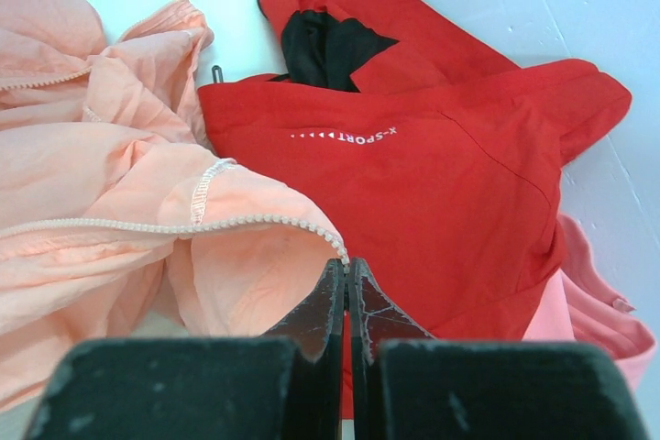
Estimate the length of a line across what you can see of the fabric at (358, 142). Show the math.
Physical span: about 31.2 cm
Edge pixels: (205, 86), (555, 215)
Span in pixels = sqrt((555 - 205)^2 + (215 - 86)^2) = 373 px
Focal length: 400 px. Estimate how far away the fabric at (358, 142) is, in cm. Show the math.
Depth = focal length * physical span / span in pixels = 400 * 31.2 / 373 = 33.5 cm
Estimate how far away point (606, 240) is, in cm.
42.8
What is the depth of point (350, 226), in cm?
30.7
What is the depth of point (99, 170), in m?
0.249
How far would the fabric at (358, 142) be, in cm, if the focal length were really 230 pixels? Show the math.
Depth = focal length * physical span / span in pixels = 230 * 31.2 / 373 = 19.2 cm
